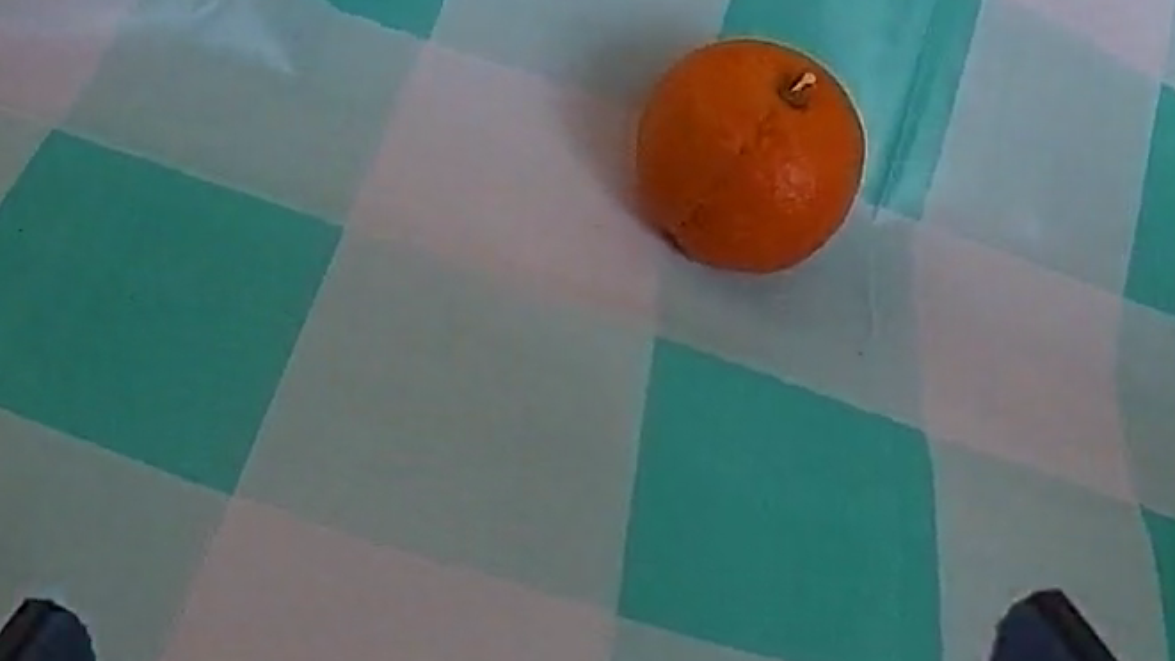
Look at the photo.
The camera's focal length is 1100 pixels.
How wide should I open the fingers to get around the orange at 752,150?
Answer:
approximately 4.3 cm
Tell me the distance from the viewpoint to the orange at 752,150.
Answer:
approximately 19.2 cm
